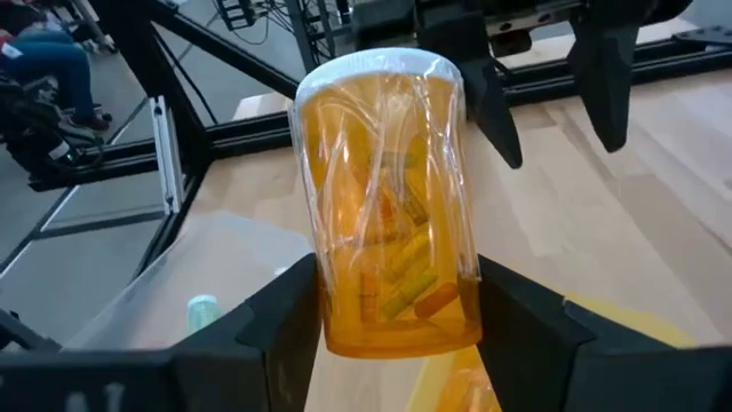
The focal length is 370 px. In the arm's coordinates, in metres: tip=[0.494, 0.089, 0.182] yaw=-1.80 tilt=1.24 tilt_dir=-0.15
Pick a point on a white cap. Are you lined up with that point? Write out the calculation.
White cap: pixel (418, 62)
Going straight down, the gripper lands at: (401, 268)
Offset right in the picture ≈ 0.014 m
Offset up in the picture ≈ 0.021 m
Picture right, in the arm's axes = (cos(yaw), sin(yaw)) = (cos(-1.80), sin(-1.80)) = (-0.227, -0.974)
Picture up, in the arm's axes = (-sin(yaw), cos(yaw)) = (0.974, -0.227)
Move = offset right × picture right + offset up × picture up = 0.014 × (-0.227, -0.974) + 0.021 × (0.974, -0.227) = (0.017, -0.018) m
Goal = tip + move = (0.494, 0.089) + (0.017, -0.018) = (0.511, 0.071) m
Length of the move = √(0.017² + (-0.018)²) = 0.025 m
Lined up (within 0.02 m)? 0.025 ≥ 0.02, so no
